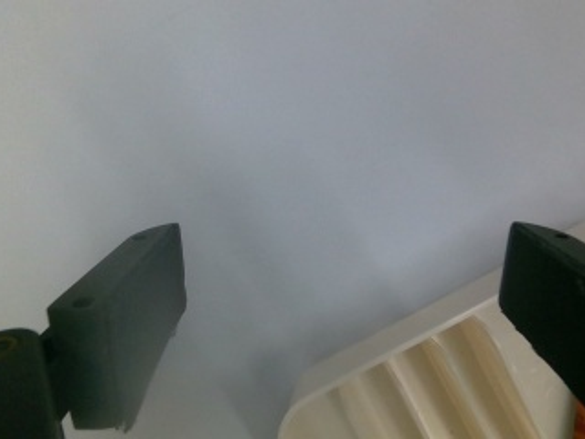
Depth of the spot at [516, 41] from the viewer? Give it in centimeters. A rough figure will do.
22cm.

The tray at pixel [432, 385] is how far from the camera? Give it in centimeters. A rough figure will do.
22cm.

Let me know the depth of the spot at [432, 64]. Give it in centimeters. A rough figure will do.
22cm.

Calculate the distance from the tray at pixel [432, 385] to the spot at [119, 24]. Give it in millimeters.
267mm.

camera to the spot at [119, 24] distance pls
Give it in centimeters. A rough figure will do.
22cm.

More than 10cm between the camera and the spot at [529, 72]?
Yes.

